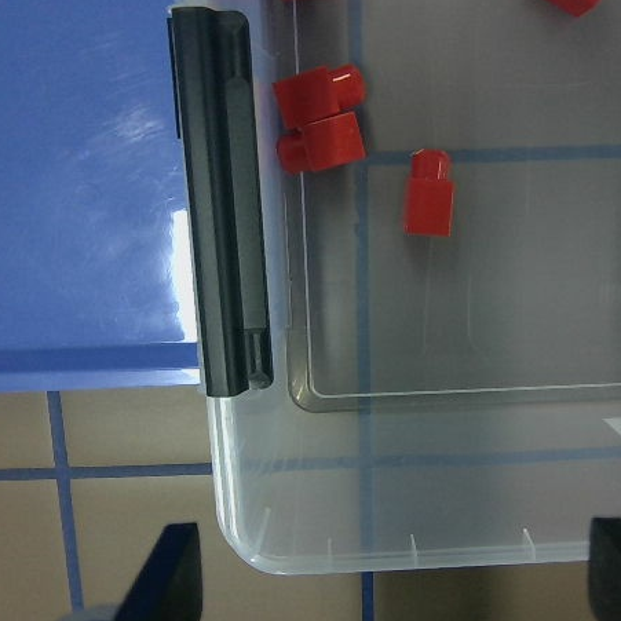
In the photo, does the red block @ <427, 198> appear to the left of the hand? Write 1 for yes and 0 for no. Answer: 0
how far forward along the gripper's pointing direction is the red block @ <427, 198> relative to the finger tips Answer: The axial distance from the jaws to the red block @ <427, 198> is 282mm.
